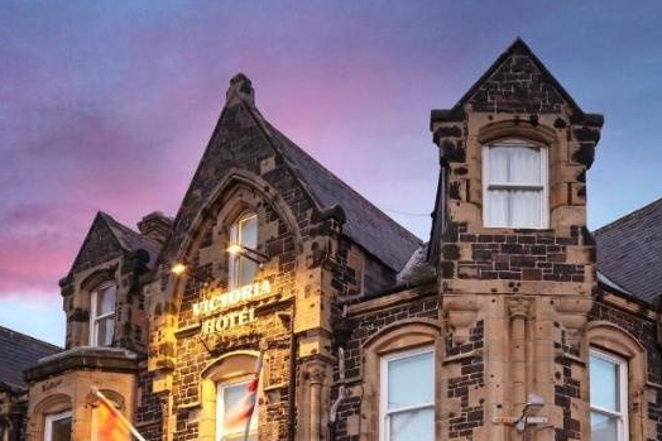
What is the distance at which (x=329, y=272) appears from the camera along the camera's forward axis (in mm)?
22063

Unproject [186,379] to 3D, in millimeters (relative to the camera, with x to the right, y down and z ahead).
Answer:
(-2922, 3229, 24405)

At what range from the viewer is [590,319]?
20.1 metres

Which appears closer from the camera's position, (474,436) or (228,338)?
(474,436)

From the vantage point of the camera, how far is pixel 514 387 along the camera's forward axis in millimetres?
19054

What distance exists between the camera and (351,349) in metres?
21.6

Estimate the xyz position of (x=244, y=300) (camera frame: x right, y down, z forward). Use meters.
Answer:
(-1.68, 1.56, 23.63)

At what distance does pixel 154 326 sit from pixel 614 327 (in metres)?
10.0

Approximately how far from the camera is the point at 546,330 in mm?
19342

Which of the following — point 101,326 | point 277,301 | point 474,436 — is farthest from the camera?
point 101,326

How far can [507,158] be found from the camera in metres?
21.0

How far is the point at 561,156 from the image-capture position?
2061 cm

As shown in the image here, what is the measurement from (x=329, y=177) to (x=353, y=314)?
534 cm

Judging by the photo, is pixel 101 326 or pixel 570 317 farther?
pixel 101 326

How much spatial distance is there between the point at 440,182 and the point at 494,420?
5.83 m

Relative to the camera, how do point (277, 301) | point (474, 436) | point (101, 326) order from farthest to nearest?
point (101, 326)
point (277, 301)
point (474, 436)

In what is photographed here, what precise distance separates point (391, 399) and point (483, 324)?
2.50 metres

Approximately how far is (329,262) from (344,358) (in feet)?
5.92

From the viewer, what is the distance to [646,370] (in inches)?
832

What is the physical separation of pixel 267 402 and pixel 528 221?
598 centimetres

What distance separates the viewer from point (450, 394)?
1963 cm

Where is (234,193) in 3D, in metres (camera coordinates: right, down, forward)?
(-1.95, -0.52, 24.85)

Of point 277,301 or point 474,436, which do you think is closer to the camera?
point 474,436
